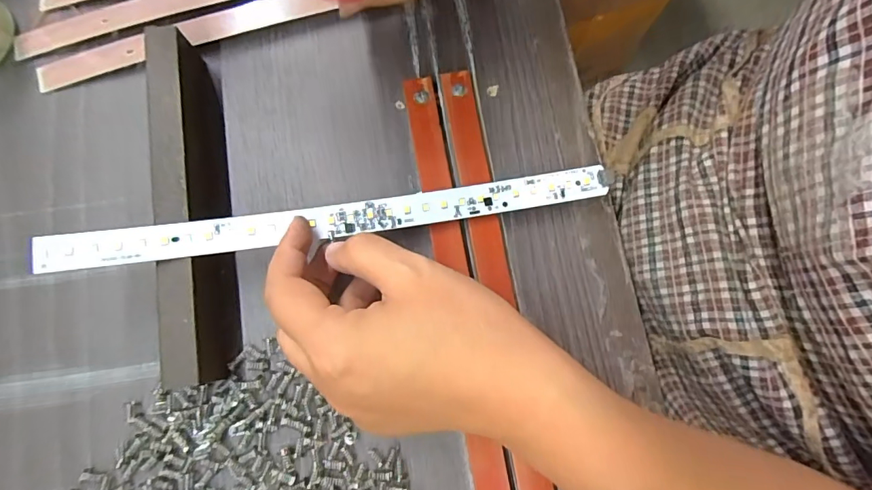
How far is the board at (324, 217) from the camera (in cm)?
24.4
